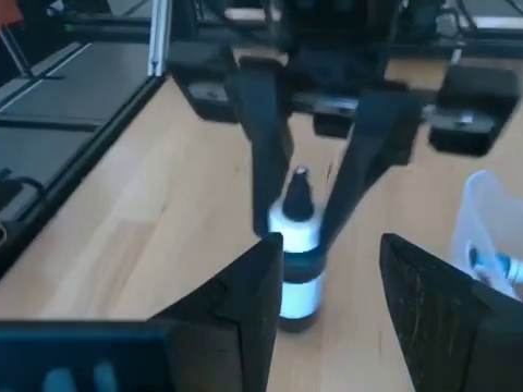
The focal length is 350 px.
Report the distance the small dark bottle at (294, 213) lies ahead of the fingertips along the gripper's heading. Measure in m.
About 0.050 metres
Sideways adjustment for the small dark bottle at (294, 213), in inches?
0.6 inches to the left
